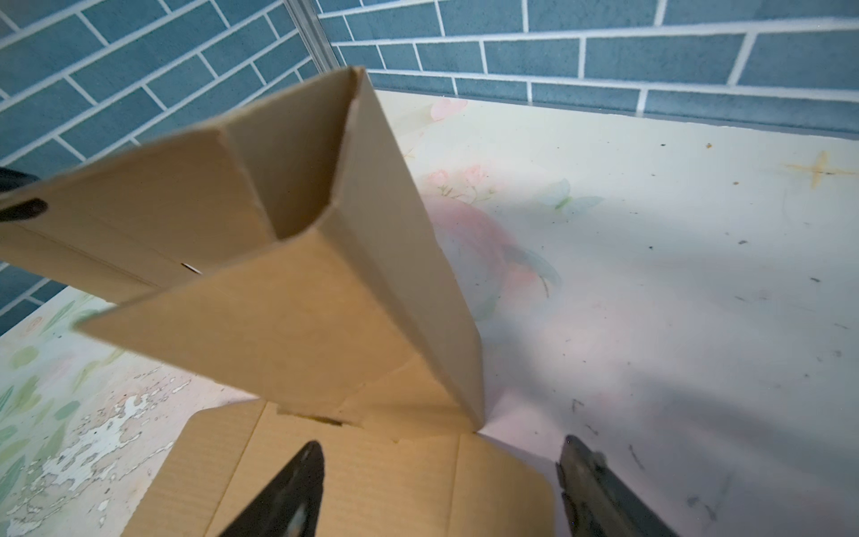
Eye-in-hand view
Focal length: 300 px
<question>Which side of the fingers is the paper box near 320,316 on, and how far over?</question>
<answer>left: 27 mm</answer>
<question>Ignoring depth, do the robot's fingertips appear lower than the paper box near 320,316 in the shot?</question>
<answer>yes</answer>
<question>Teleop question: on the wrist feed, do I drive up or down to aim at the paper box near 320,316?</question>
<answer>up</answer>
